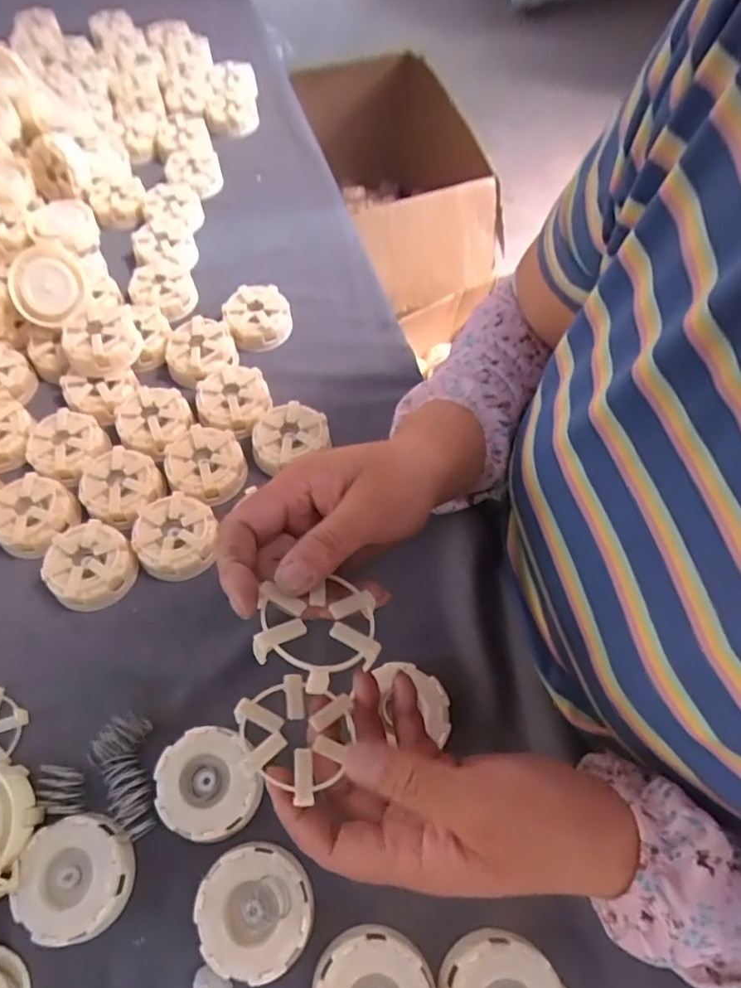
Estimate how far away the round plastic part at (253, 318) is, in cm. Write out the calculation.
Endpoints: (222, 318), (292, 318)
True span ~ 6.9 cm
Span in pixels = 292 - 222 = 70 px
Focal length ~ 530 px
Depth = focal length * true span / span in pixels = 530 * 6.9 / 70 = 52.2 cm
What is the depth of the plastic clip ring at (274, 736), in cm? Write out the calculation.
Endpoints: (297, 673), (297, 806)
True span ~ 6.7 cm
Span in pixels = 806 - 673 = 133 px
Depth = focal length * true span / span in pixels = 530 * 6.7 / 133 = 26.7 cm
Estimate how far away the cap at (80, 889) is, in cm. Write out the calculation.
Endpoints: (72, 815), (72, 945)
True span ~ 7.8 cm
Span in pixels = 945 - 815 = 130 px
Depth = focal length * true span / span in pixels = 530 * 7.8 / 130 = 31.8 cm
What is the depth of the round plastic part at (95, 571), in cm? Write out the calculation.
Endpoints: (46, 587), (129, 545)
True span ~ 7.2 cm
Span in pixels = sqrt((129 - 46)**2 + (587 - 545)**2) = 93 px
Depth = focal length * true span / span in pixels = 530 * 7.2 / 93 = 41.0 cm
